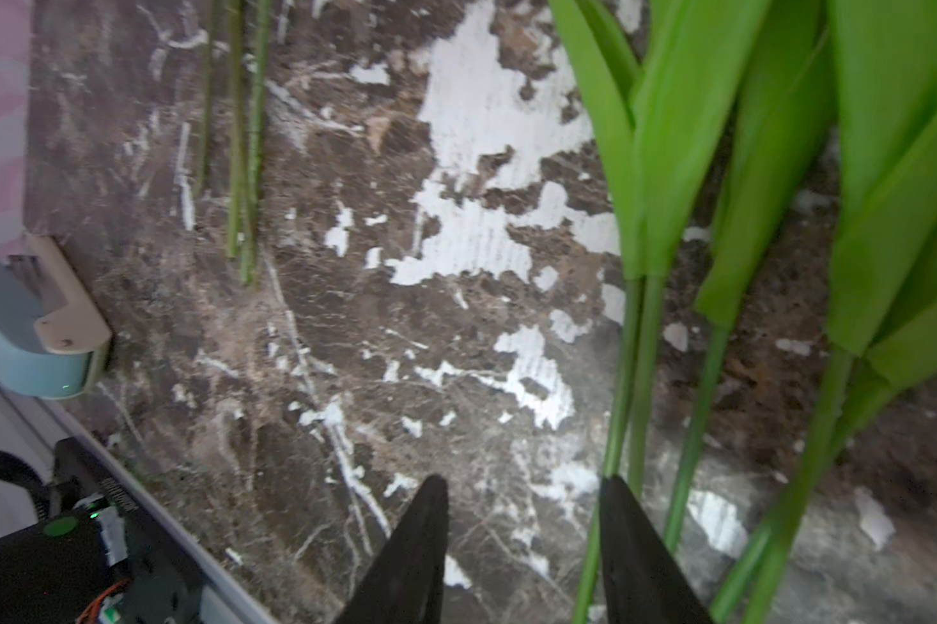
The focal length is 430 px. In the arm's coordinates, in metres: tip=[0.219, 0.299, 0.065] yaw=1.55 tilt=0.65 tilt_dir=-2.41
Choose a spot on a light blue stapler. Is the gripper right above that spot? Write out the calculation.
Light blue stapler: at (27, 320)
Spot straight below the gripper: (600, 413)
Error right in the image ≈ -0.388 m
Error up in the image ≈ 0.005 m
Image right, in the arm's axes = (cos(yaw), sin(yaw)) = (cos(1.55), sin(1.55)) = (0.021, 1.000)
Image up, in the arm's axes = (-sin(yaw), cos(yaw)) = (-1.000, 0.021)
Move = error right × image right + error up × image up = -0.388 × (0.021, 1.000) + 0.005 × (-1.000, 0.021) = (-0.013, -0.388) m
Goal = tip + move = (0.219, 0.299) + (-0.013, -0.388) = (0.206, -0.089) m
Length of the move = √((-0.013)² + (-0.388)²) = 0.388 m
Lined up (within 0.02 m)? 0.388 ≥ 0.02, so no
